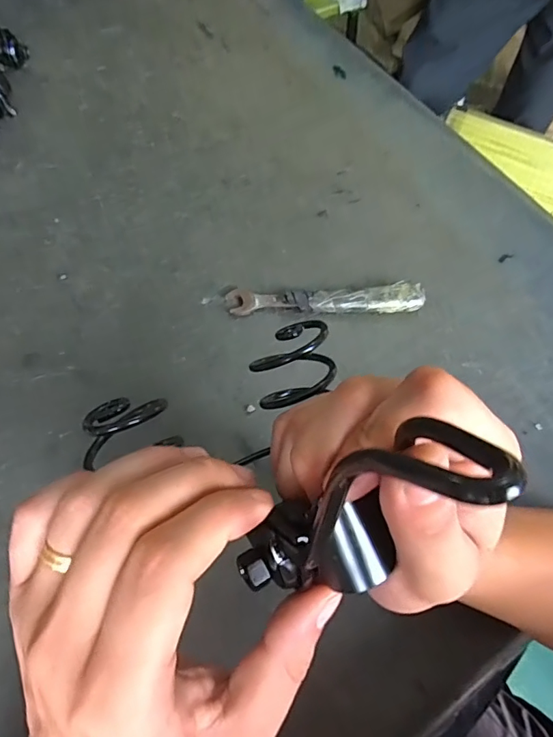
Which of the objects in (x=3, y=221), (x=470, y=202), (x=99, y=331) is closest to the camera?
(x=99, y=331)

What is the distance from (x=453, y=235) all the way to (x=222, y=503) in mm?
414

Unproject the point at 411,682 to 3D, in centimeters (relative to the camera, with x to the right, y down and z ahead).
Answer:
(8.2, 19.1, 30.1)

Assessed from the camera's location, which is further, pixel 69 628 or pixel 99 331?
pixel 99 331

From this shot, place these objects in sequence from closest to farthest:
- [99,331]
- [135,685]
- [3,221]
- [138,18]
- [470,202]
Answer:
[135,685] < [99,331] < [3,221] < [470,202] < [138,18]

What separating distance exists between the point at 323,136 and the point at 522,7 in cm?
69.5

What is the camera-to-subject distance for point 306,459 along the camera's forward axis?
0.571 ft

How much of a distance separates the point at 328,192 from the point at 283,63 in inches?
8.86

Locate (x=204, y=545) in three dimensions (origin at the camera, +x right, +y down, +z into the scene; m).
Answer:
(-0.023, 0.056, 0.157)

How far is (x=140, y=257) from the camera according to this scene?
45.0 centimetres

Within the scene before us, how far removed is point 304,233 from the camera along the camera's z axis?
47.6cm

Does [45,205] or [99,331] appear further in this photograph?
[45,205]

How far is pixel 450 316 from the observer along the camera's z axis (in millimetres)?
446

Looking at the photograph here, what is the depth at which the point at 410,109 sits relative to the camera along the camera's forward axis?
578 millimetres

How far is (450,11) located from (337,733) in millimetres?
1151

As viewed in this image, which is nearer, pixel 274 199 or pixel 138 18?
pixel 274 199

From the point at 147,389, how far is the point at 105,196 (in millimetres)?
214

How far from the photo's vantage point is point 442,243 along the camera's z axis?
48.0 cm

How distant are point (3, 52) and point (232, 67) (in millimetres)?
249

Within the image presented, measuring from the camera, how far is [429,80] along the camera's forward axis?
3.369 ft

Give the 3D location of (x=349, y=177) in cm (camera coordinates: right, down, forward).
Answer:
(7.6, -19.8, 51.4)

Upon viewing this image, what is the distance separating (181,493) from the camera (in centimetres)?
17.0

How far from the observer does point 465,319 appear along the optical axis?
446mm
